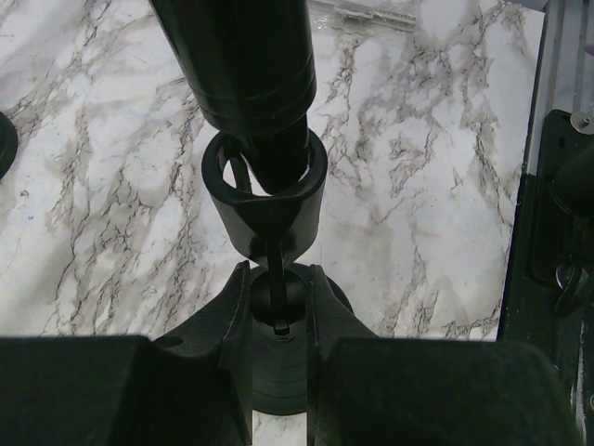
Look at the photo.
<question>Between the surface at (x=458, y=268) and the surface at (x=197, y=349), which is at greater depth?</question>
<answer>the surface at (x=458, y=268)</answer>
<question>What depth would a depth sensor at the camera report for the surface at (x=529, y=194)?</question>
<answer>approximately 34.9 centimeters</answer>
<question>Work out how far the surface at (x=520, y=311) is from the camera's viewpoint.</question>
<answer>approximately 30.4 centimeters</answer>
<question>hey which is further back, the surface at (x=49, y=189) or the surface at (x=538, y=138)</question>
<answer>the surface at (x=538, y=138)</answer>
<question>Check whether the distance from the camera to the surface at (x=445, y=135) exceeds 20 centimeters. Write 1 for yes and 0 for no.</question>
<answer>1</answer>
